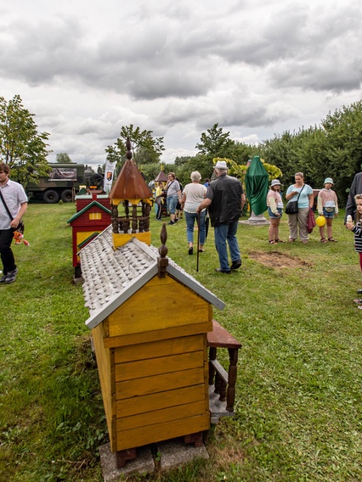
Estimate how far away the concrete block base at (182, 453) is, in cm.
224.8
